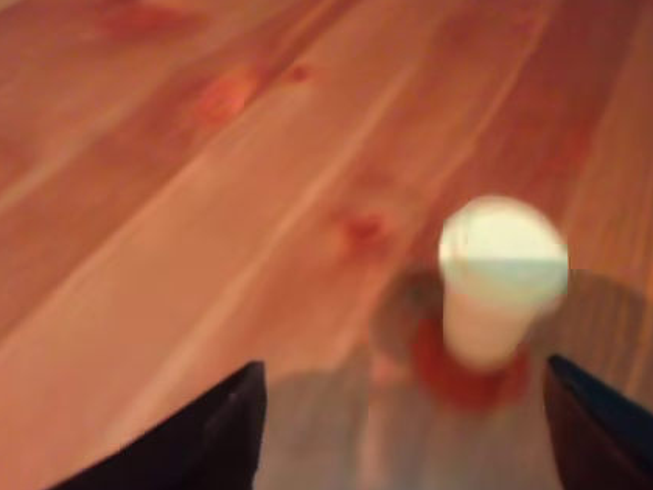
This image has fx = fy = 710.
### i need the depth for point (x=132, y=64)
322 mm.

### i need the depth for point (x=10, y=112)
294 mm.

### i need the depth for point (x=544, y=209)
272 mm.

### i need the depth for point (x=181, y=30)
343 mm.

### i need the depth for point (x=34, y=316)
226 mm.

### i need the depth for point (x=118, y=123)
293 mm.

